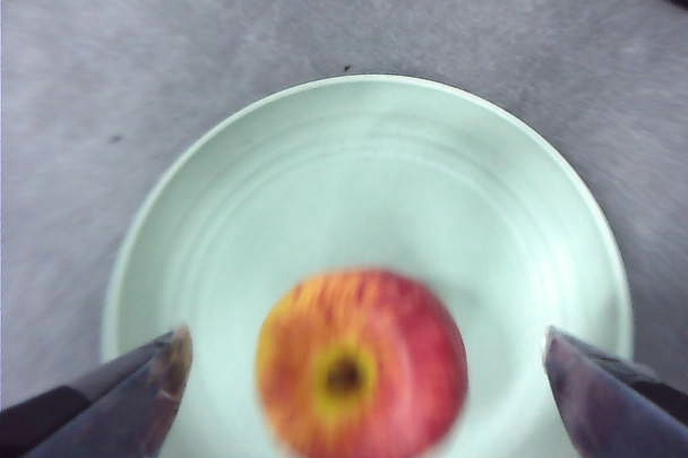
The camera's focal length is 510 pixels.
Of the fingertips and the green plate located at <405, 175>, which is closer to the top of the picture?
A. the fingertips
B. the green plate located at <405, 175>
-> B.
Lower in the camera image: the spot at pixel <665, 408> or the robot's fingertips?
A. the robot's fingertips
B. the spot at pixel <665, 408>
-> B.
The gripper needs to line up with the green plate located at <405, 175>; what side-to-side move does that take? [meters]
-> 0.016 meters right.
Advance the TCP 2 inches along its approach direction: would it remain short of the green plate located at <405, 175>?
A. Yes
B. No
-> A.
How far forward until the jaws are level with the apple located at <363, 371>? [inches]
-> 0.4 inches.
